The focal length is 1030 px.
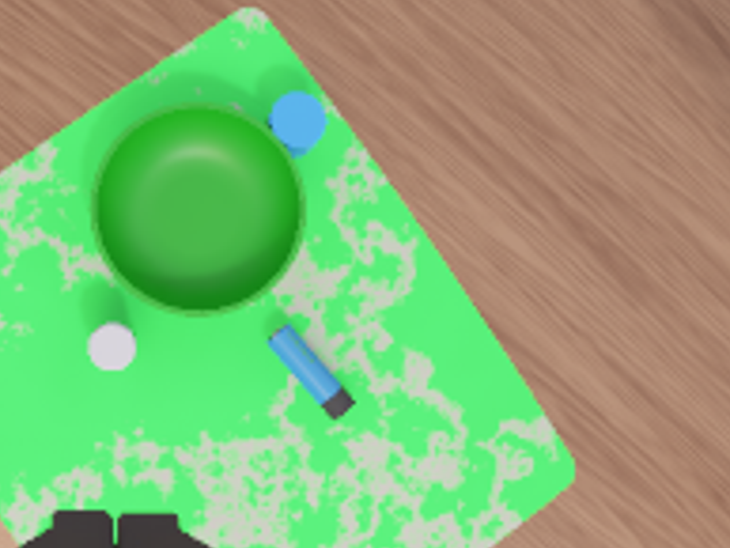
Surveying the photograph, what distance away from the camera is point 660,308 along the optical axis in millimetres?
540

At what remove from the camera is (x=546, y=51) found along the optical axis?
53.8 centimetres

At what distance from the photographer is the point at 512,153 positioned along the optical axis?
0.529 metres

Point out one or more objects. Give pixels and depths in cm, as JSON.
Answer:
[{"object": "bowl", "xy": [198, 209], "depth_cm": 48.9}, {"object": "cylinder", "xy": [111, 345], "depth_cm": 45.0}, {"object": "battery", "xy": [312, 372], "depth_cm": 48.4}]

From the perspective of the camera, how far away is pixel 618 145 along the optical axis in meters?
0.542
